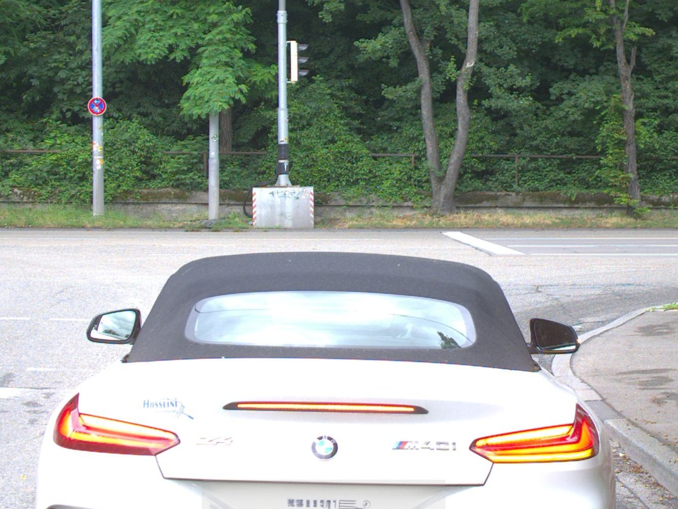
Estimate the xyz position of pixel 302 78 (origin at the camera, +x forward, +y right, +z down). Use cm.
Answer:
(3981, -86, -408)

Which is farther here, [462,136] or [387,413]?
[462,136]

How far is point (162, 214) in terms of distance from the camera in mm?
40945

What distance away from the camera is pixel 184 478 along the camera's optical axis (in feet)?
15.9

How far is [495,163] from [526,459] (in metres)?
36.7

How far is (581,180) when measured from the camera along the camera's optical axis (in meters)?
41.6

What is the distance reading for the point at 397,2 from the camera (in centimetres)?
4181

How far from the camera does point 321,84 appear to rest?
4351 centimetres

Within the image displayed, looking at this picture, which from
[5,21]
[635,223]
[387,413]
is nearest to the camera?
[387,413]

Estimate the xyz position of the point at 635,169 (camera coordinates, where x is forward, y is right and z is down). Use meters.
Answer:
(40.71, 7.12, -2.02)

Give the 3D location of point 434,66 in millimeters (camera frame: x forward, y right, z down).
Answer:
(43113, 2410, -4726)

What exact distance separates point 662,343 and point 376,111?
27.3 meters

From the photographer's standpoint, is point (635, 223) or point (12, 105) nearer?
point (635, 223)

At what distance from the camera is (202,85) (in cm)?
4716

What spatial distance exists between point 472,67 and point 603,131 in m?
4.40

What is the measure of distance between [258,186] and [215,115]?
93.8 inches

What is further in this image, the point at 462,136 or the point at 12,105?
the point at 12,105

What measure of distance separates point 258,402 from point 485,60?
115 ft

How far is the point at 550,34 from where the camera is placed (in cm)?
4114

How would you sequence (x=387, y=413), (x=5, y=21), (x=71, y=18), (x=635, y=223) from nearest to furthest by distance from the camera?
(x=387, y=413) → (x=635, y=223) → (x=5, y=21) → (x=71, y=18)

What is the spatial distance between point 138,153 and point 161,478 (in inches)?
1440

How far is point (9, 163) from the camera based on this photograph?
4143 centimetres

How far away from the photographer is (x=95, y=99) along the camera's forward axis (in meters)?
42.6
